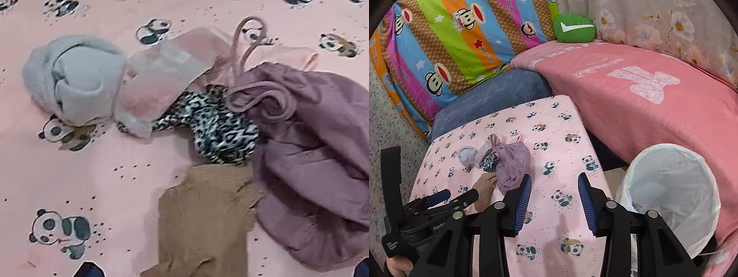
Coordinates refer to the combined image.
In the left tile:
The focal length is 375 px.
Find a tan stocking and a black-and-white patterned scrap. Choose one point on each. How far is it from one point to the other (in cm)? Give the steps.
Tan stocking: at (204, 246), depth ≈ 17.1 cm
Black-and-white patterned scrap: at (216, 128), depth ≈ 20.3 cm
Gap across the image ≈ 5.8 cm
Depth gap = 20.3 - 17.1 = 3.2 cm
Straight-line distance = sqrt(gap across the image^2 + depth gap^2) = sqrt(5.8^2 + 3.2^2) = 6.6 cm
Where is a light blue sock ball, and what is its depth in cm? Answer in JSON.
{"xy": [77, 76], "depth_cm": 19.0}
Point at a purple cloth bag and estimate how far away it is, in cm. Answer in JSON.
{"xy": [338, 161], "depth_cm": 18.8}
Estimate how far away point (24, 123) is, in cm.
21.5
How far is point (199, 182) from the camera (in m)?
0.193
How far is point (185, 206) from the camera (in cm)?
18.3
